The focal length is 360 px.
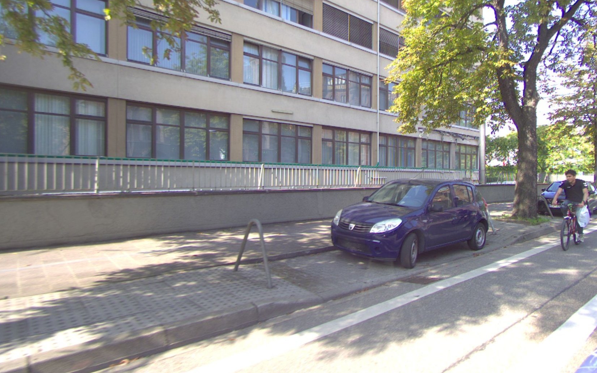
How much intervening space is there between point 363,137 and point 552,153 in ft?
102

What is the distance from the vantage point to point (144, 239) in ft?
25.2

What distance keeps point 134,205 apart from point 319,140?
1638 cm

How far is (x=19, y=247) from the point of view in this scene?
6.75 meters

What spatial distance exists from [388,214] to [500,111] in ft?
33.6

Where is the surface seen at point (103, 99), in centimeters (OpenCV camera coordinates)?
(-838, -359, 1577)

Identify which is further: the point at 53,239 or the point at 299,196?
the point at 299,196

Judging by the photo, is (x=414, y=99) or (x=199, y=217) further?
(x=414, y=99)

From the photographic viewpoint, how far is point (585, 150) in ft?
134

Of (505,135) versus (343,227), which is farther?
(505,135)

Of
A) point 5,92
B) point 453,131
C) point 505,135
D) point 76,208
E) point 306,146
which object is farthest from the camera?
point 505,135

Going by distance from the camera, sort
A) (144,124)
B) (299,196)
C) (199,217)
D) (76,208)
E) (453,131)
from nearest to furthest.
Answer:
(76,208) < (199,217) < (299,196) < (144,124) < (453,131)

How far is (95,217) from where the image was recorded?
7.46 m

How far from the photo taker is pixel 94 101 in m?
15.8

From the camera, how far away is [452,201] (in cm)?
724

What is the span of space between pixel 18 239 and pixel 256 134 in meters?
14.8

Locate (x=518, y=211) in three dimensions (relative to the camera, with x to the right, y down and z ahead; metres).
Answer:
(7.37, 0.81, 11.73)

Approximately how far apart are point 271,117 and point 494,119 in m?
11.7

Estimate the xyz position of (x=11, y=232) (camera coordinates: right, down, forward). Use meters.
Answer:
(-5.10, 0.78, 6.67)

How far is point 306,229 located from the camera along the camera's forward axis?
366 inches

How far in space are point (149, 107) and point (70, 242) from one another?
11.3 meters

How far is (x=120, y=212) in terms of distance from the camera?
25.4 feet

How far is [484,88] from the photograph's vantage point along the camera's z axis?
14421mm
